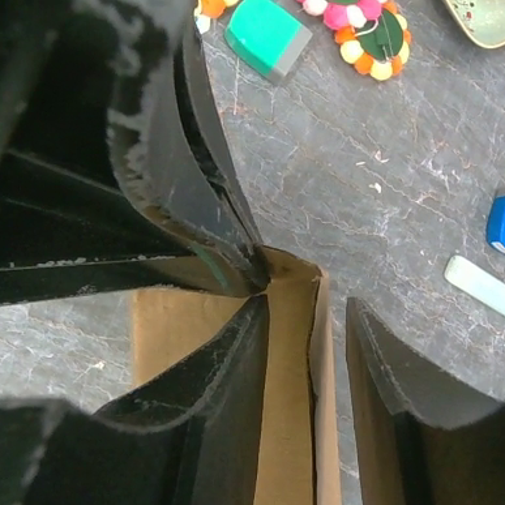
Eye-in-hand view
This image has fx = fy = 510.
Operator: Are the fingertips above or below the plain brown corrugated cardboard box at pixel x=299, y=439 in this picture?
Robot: above
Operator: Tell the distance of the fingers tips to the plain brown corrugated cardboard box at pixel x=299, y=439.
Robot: 3.9 cm
